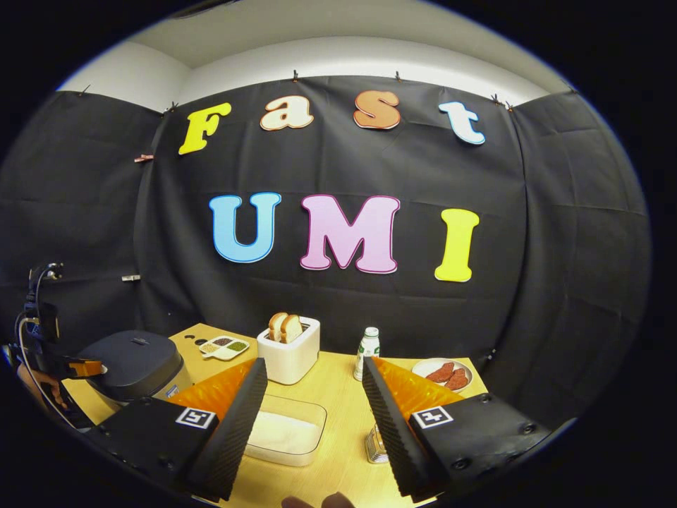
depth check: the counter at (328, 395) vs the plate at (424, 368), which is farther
plate
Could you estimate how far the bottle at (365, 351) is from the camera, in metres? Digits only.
0.57
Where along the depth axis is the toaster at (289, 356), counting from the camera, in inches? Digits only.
20
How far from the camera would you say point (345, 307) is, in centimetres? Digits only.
84
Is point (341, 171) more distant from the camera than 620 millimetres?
Yes.
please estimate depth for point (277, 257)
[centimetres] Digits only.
86
